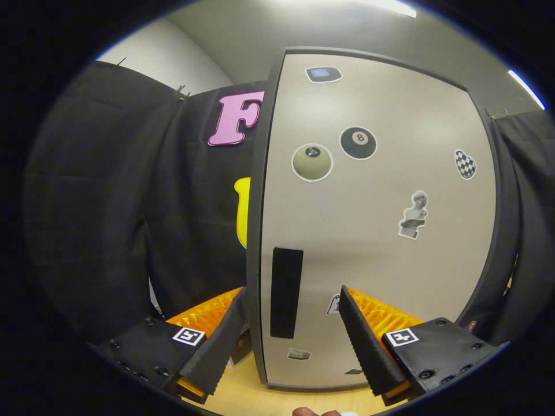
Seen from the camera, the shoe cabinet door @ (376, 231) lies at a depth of 18.6 cm.
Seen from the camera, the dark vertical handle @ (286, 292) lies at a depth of 20.5 cm.
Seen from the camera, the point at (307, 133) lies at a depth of 20.1 cm.
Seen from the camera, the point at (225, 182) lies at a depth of 71.0 cm.
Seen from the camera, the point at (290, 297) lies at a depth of 20.5 cm.
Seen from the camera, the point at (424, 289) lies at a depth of 17.1 cm.
